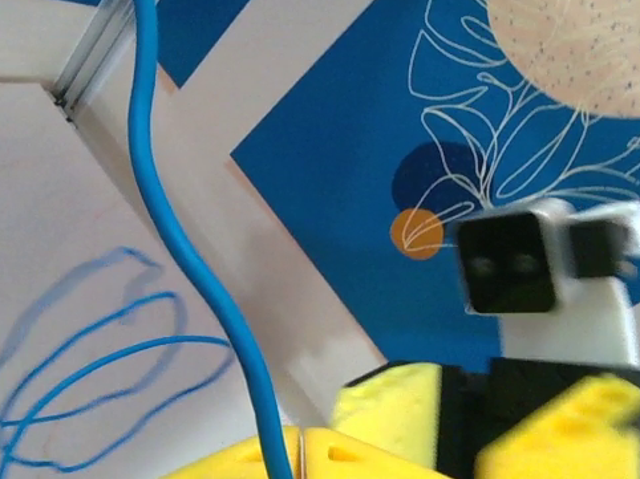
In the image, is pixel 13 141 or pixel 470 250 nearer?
pixel 470 250

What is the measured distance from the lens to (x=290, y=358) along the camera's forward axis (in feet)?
2.356

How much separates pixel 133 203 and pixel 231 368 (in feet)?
0.867

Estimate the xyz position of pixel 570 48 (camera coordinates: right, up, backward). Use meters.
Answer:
(0.238, 0.182, -0.514)

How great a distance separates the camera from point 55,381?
0.468 m

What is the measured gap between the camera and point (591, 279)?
7.89 inches

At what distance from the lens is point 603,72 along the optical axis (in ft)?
1.666

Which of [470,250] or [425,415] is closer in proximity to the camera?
[425,415]

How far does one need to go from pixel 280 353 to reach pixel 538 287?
0.555 meters

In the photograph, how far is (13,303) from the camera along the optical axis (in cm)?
48.5

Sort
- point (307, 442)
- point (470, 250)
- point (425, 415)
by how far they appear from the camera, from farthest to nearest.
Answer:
point (470, 250), point (425, 415), point (307, 442)

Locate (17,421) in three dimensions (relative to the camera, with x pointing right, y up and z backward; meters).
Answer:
(-0.258, -0.155, -0.424)

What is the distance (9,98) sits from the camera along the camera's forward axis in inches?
25.18

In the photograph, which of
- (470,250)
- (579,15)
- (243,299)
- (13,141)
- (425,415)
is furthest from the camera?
(243,299)

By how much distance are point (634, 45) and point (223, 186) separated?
47.5cm

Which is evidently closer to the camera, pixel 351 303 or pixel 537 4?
pixel 537 4

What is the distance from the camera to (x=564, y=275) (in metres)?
0.200

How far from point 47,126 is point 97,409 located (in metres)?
0.379

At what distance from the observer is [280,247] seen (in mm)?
686

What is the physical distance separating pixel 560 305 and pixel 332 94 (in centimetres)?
46.3

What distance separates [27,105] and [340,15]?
40.9cm

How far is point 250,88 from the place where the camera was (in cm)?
65.3

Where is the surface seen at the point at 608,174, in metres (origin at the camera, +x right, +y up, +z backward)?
(0.282, 0.063, -0.524)
